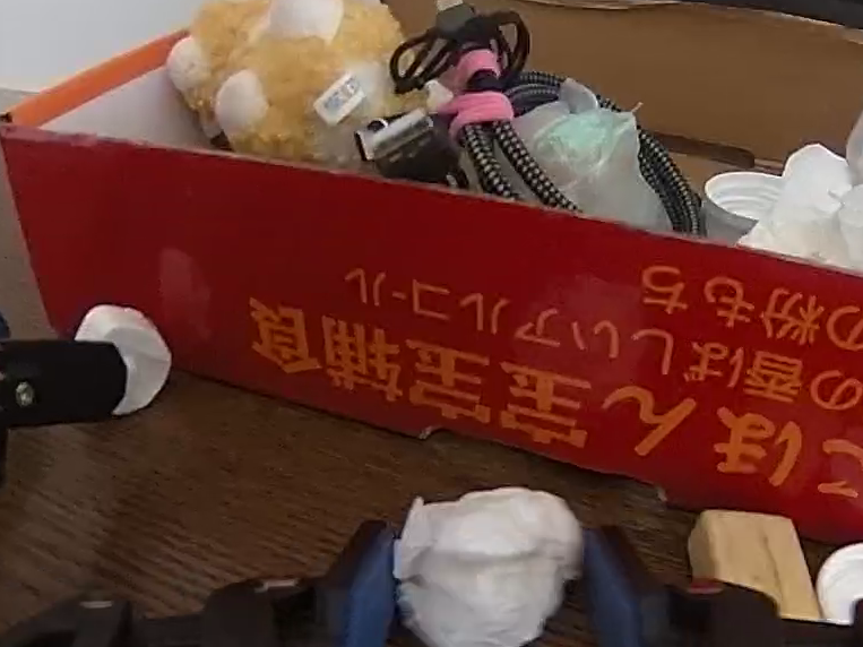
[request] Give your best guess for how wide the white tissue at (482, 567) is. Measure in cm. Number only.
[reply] 3.5
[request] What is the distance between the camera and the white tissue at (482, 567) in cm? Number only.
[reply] 13.8
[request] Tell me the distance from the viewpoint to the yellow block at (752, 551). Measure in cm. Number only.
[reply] 16.1
